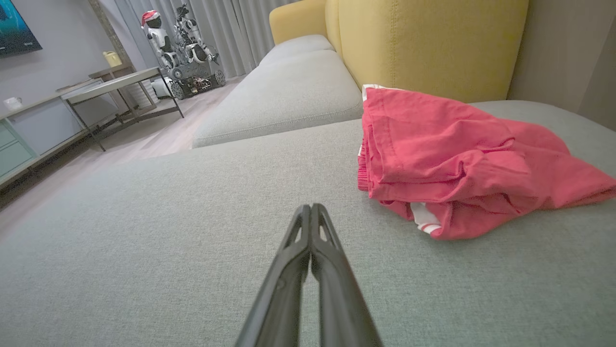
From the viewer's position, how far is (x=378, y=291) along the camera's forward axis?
197 millimetres

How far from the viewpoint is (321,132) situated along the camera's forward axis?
452 mm

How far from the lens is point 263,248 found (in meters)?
0.250

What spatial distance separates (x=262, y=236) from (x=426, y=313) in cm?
16.9

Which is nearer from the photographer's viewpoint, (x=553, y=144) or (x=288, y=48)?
(x=553, y=144)

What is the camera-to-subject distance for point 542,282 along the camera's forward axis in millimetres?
173

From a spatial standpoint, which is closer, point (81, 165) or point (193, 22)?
point (81, 165)

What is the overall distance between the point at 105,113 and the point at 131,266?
2887 mm

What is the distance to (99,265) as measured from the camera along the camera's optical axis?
28.5 cm

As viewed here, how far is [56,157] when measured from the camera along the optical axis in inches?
83.08

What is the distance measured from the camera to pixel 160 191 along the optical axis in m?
0.386

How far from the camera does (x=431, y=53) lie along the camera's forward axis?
1.654ft

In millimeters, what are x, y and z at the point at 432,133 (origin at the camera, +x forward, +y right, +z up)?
(243, 128, 62)

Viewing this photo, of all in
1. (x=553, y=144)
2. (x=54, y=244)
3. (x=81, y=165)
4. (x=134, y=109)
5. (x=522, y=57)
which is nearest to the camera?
(x=553, y=144)

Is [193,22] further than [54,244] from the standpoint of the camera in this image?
Yes

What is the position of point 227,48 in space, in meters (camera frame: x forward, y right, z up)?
(3.372, -1.162, 2.081)

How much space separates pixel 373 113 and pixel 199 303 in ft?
0.855

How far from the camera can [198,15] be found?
3.129 metres

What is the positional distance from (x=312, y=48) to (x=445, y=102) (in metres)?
1.696

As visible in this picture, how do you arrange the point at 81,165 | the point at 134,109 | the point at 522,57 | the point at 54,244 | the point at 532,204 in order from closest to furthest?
the point at 532,204 → the point at 54,244 → the point at 522,57 → the point at 81,165 → the point at 134,109

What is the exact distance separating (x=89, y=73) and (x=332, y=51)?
2847 millimetres

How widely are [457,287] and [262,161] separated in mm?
307

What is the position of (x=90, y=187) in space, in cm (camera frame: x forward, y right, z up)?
(49.1, -46.4, 1.1)
